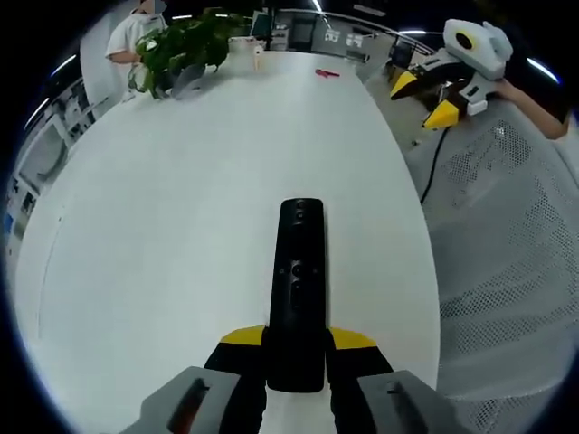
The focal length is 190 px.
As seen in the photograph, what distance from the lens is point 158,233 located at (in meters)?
0.150

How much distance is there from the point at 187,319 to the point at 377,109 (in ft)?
1.692

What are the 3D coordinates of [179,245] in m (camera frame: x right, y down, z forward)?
(-0.108, 0.010, 0.147)

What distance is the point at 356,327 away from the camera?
13.2cm

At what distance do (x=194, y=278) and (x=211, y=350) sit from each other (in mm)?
59

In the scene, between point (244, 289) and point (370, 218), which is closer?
point (244, 289)

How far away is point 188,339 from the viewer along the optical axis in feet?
0.363

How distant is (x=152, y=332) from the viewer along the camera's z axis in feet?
0.348

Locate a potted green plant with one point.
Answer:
(185, 45)

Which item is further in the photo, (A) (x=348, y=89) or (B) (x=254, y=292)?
(A) (x=348, y=89)

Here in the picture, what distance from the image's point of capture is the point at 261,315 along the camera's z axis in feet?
0.425

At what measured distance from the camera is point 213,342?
114mm

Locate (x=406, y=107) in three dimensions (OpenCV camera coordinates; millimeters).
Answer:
(1760, -2089, 2256)

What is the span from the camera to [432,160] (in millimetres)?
215

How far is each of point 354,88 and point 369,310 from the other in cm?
60.0

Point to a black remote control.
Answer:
(298, 271)

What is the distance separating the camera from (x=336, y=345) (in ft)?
0.278

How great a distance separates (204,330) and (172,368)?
0.048 meters

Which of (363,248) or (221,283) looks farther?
(363,248)
